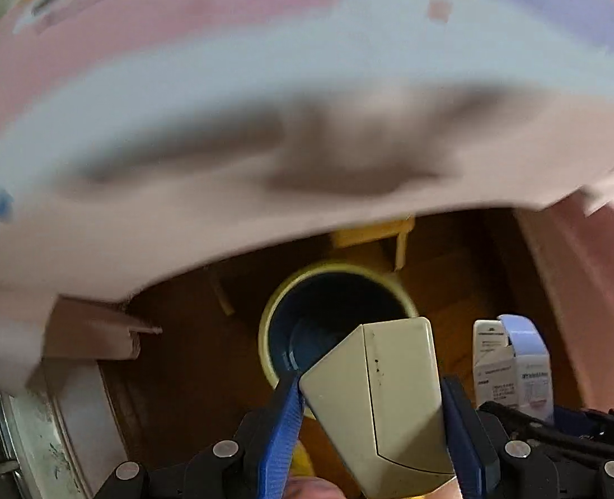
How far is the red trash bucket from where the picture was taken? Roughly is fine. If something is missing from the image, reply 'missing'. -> missing
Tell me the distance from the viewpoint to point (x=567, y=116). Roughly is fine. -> About 0.13 m
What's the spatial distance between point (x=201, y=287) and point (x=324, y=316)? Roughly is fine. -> About 0.27 m
